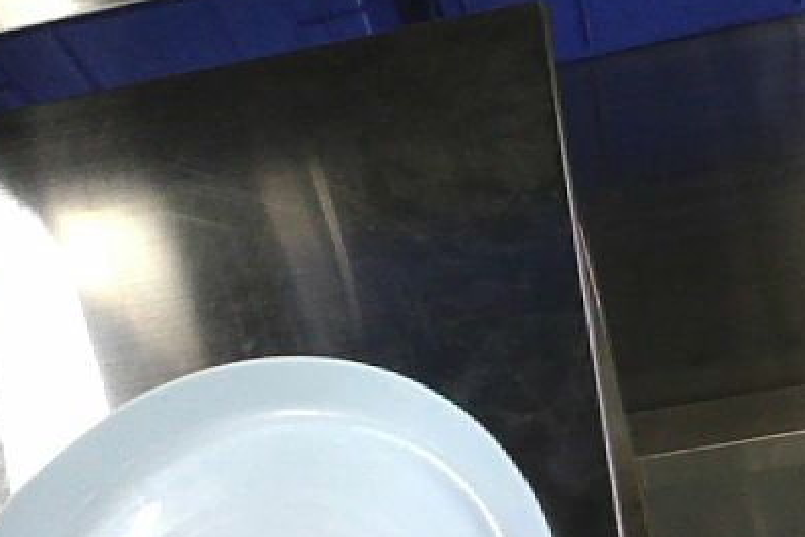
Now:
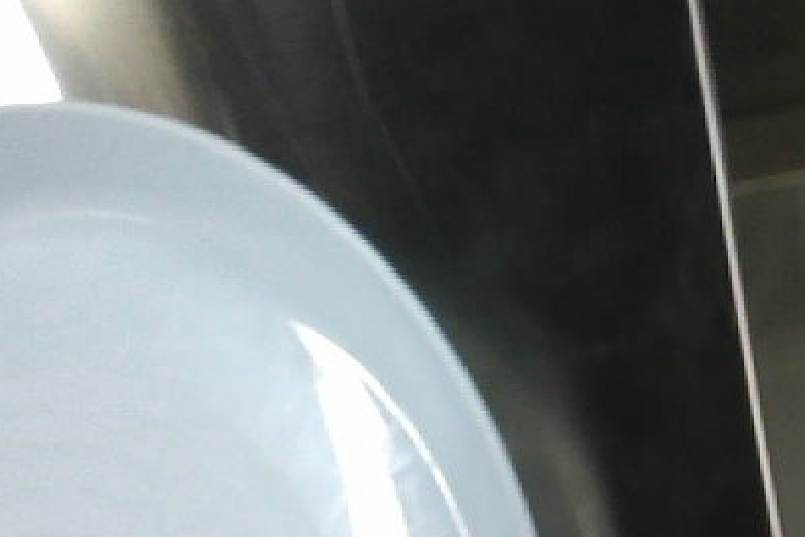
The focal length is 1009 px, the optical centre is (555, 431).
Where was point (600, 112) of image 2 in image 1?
[532, 311]
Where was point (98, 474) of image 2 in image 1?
[259, 480]
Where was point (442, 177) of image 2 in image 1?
[450, 341]
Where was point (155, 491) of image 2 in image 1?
[289, 487]
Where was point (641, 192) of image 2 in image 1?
[551, 346]
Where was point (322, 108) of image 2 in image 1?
[389, 311]
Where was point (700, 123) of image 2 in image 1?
[581, 315]
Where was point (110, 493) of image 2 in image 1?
[265, 489]
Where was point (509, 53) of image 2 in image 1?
[487, 285]
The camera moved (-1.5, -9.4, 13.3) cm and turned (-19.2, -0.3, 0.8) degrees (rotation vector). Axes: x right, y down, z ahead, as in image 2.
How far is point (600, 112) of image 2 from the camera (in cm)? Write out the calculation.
Match in image 1: (532, 311)
Lens distortion: small
Corrected for the turn = (532, 311) rotated by (19.2, 0.3, -0.8) degrees = (531, -60)
Parallax in y = -60 - 112 = -172 px
Pixels from centre = -60 - 431 = -491 px
Depth = (focal length * move down - pixels from centre * move ahead) / parallax = (1009 * (-9.4) - (-491) * 13.3) / (-172) = (-9484.6 - (-6530.3)) / (-172) = -2954.3 / (-172) = 17.2 cm
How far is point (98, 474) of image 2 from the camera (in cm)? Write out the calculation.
Match in image 1: (259, 480)
Lens distortion: small
Corrected for the turn = (259, 480) rotated by (19.2, 0.3, -0.8) degrees = (251, 138)
Parallax in y = 138 - 474 = -336 px
Pixels from centre = 138 - 431 = -293 px
Depth = (focal length * move down - pixels from centre * move ahead) / parallax = (1009 * (-9.4) - (-293) * 13.3) / (-336) = (-9484.6 - (-3896.9)) / (-336) = -5587.7 / (-336) = 16.6 cm
